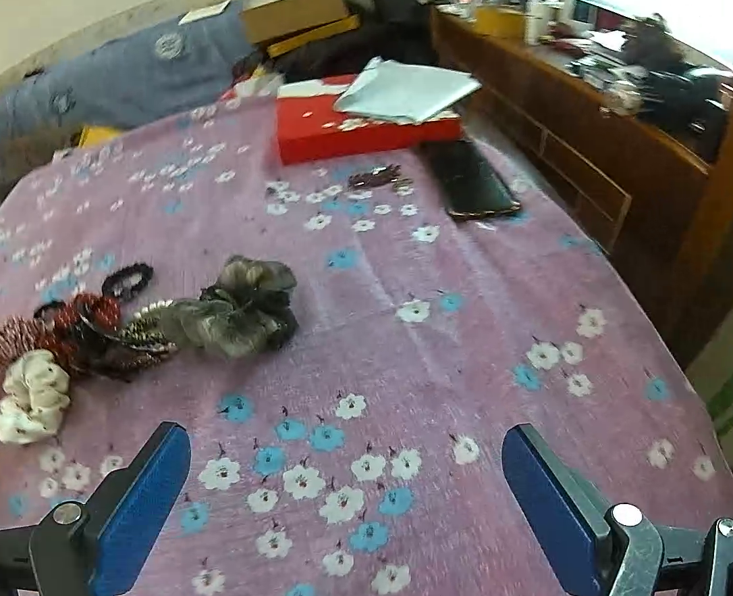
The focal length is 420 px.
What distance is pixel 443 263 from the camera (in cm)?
36.3

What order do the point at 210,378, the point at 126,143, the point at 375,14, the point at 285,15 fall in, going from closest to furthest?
the point at 210,378 → the point at 126,143 → the point at 285,15 → the point at 375,14

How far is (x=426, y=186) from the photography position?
1.473 feet

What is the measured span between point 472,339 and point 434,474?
10.9 centimetres

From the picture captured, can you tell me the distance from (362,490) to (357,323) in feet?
0.437

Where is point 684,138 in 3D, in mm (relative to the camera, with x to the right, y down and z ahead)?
(368, -185, 346)

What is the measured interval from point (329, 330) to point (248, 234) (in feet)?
0.515

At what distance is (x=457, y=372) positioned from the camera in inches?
11.39

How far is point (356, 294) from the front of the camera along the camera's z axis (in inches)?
13.63

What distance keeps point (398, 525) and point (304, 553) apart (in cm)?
5.9

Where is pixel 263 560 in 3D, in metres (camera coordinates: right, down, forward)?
(-0.060, 0.157, 0.206)

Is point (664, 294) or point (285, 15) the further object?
point (285, 15)

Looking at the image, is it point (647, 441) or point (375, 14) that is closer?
point (647, 441)

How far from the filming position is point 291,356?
1.010 feet

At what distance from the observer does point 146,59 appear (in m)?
1.325

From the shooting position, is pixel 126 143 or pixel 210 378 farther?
pixel 126 143

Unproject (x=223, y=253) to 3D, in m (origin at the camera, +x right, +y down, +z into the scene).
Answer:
(-0.143, -0.046, 0.396)

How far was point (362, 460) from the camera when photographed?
0.250 metres

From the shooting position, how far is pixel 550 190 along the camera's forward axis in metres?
0.433

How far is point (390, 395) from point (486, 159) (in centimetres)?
32.6

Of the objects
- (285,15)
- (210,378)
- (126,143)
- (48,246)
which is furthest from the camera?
(285,15)

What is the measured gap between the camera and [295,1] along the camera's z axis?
1.071 metres

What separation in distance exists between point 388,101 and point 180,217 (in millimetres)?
310
